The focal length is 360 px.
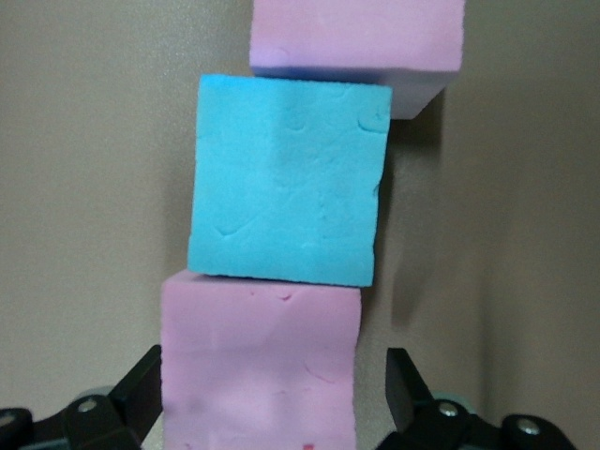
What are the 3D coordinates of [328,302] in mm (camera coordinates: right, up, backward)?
(8, -23, -113)

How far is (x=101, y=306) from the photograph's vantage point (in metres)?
0.17

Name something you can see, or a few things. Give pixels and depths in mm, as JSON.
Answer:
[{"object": "pink cube", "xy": [260, 366], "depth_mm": 115}]

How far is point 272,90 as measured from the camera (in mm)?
109

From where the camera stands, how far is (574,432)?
0.18 metres

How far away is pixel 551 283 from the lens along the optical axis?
17.5 centimetres

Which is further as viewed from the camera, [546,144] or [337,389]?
[546,144]

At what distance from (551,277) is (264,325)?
146mm

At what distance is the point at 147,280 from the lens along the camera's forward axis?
0.560ft

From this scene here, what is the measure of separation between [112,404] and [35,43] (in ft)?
0.52

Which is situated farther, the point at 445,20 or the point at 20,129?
the point at 20,129

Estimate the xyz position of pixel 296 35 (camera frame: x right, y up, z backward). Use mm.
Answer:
(-2, 58, -107)

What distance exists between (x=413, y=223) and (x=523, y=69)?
87mm

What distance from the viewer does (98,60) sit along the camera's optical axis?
163 mm

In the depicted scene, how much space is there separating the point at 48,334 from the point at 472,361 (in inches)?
8.07

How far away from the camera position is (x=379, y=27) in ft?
0.35

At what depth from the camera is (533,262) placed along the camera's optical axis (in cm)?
17.4
